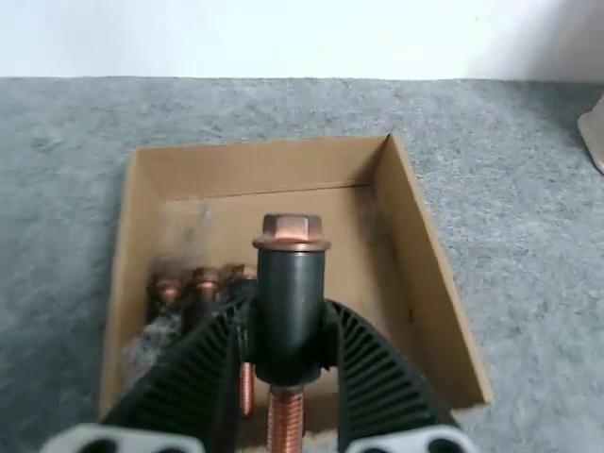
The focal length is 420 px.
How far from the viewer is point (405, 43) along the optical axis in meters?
0.36

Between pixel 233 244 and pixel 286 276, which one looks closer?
pixel 286 276

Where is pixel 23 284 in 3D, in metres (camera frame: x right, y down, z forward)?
(-0.173, 0.034, 0.254)

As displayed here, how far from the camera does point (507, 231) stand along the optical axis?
0.996 feet

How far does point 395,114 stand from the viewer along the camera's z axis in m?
0.37

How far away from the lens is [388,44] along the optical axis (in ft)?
1.18

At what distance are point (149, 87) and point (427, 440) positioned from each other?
362mm

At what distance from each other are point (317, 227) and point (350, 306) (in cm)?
14.9

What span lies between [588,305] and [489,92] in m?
0.21

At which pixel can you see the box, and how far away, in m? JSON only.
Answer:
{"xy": [412, 244], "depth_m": 0.254}

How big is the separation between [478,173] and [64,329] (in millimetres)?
303

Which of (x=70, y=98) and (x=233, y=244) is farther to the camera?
(x=70, y=98)

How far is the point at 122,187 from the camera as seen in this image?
0.30 meters

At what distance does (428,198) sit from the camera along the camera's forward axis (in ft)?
1.04

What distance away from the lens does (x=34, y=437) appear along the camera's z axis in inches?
8.16

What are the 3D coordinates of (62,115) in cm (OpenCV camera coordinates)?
(-19.9, -8.8, 33.9)

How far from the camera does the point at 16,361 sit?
227 millimetres
